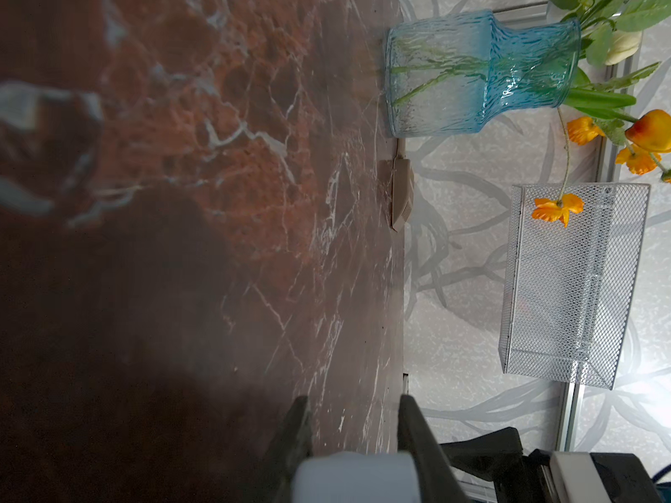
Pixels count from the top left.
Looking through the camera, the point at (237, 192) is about 3.8in away.
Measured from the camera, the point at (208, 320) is 3.4in away.
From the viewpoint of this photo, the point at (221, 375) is 3.6in away.
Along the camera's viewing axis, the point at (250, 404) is 4.2in out.
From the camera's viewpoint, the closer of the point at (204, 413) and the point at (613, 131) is the point at (204, 413).
